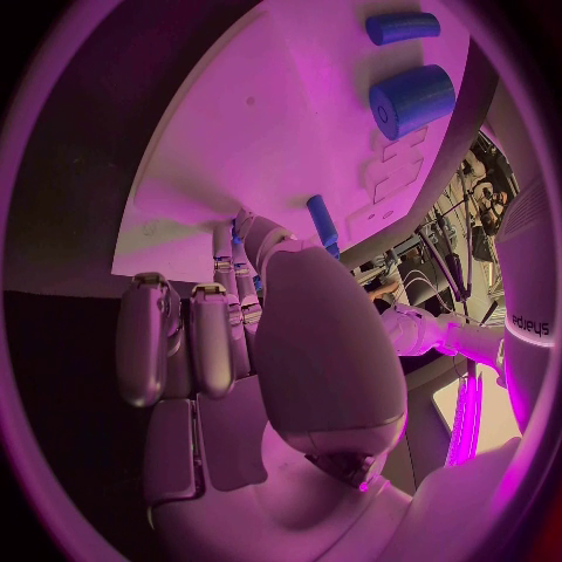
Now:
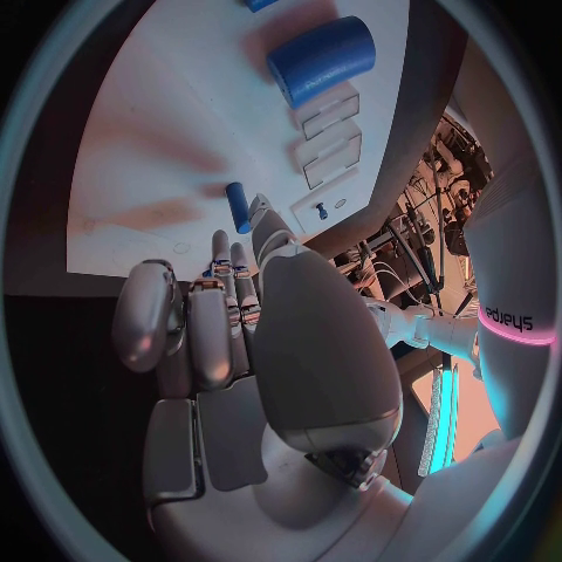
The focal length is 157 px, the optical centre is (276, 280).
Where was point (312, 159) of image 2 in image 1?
[383, 179]
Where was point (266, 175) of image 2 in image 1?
[338, 188]
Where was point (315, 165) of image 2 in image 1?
[383, 184]
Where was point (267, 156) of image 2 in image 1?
[344, 171]
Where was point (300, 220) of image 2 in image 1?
[351, 229]
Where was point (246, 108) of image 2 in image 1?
[342, 126]
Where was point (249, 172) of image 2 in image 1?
[326, 185]
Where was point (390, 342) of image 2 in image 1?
[422, 348]
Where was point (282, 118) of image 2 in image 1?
[365, 140]
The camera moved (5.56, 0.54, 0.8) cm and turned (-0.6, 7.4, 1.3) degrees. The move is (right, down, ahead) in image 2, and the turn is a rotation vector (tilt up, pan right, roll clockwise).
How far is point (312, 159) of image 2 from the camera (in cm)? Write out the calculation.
Match in image 1: (383, 179)
Lens distortion: too large to triangulate
Depth by eye ~ 12.8 cm
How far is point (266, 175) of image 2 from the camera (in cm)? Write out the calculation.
Match in image 1: (338, 188)
Lens distortion: too large to triangulate
Depth by eye ~ 15.0 cm
